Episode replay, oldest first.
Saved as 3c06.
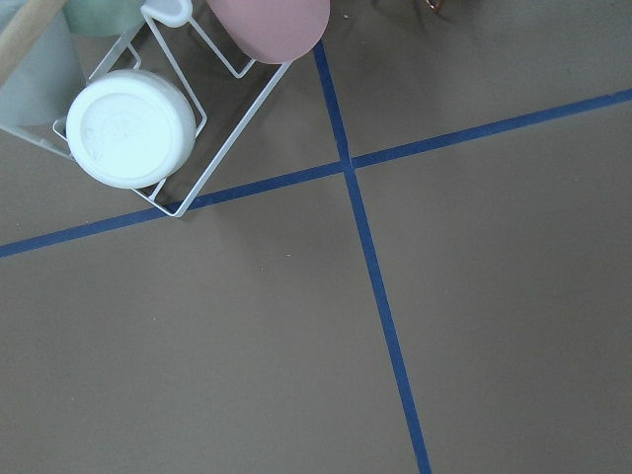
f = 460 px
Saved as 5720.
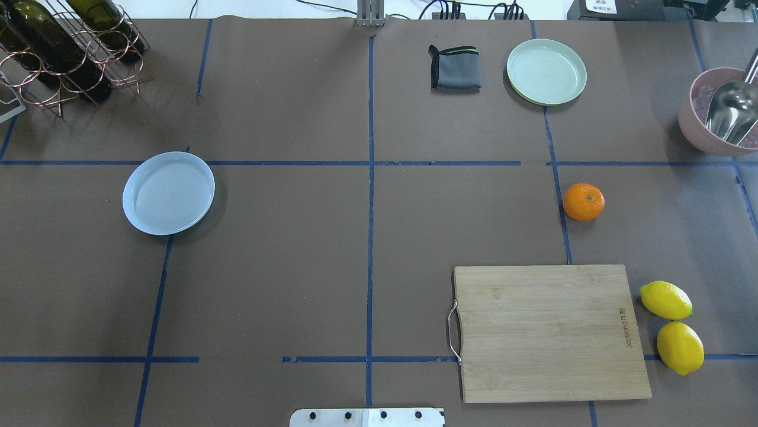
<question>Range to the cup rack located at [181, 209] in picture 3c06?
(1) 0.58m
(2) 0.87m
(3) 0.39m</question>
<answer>3</answer>
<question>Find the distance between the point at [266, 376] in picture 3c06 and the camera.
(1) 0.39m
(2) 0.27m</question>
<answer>1</answer>
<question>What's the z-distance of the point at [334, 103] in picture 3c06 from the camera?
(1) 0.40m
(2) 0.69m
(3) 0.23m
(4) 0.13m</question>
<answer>1</answer>
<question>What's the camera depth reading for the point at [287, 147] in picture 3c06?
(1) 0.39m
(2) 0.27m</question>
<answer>1</answer>
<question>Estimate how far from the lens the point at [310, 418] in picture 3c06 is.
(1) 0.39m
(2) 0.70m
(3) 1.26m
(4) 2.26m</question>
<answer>1</answer>
